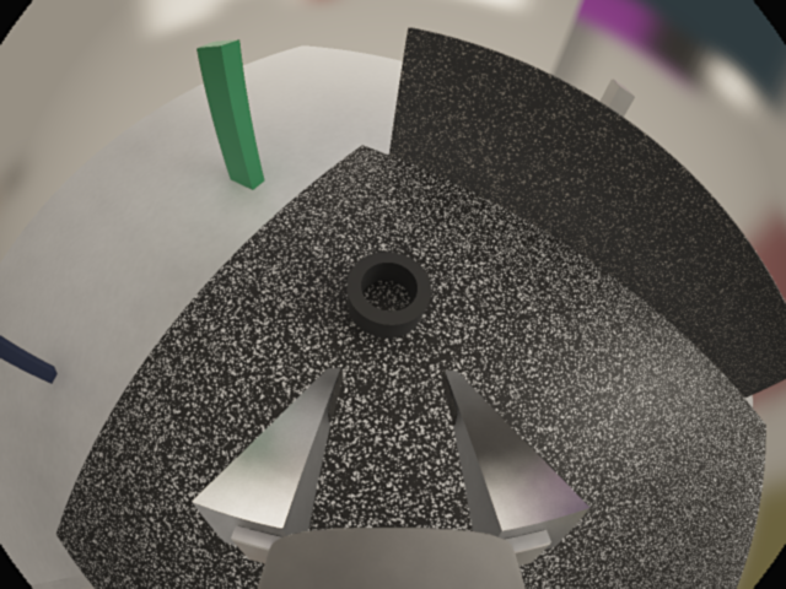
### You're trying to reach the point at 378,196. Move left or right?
left

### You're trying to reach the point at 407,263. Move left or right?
right

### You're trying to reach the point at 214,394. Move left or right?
left

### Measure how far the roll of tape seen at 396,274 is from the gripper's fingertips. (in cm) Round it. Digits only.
27

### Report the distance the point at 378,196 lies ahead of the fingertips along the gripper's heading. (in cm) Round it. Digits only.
42

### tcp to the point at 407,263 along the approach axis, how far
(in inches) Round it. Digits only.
10

